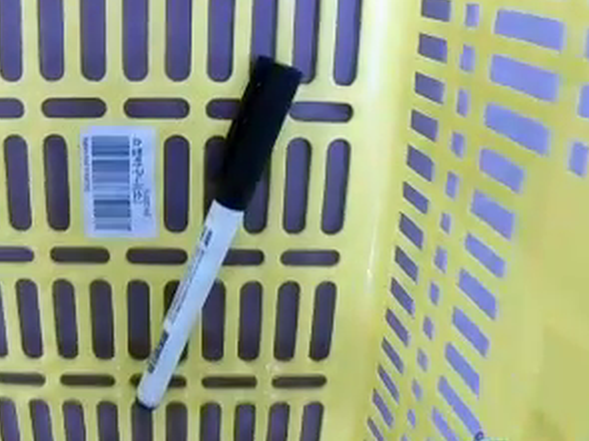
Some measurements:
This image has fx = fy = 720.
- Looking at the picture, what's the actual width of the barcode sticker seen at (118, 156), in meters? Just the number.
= 0.025
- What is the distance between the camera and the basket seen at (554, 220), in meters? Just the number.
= 0.151
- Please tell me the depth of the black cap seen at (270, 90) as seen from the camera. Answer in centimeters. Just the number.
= 22.0
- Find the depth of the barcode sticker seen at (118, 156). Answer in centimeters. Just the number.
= 23.8
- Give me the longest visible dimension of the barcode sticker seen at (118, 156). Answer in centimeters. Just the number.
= 3.8
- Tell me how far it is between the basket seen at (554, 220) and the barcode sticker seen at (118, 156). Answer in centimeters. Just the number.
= 14.1
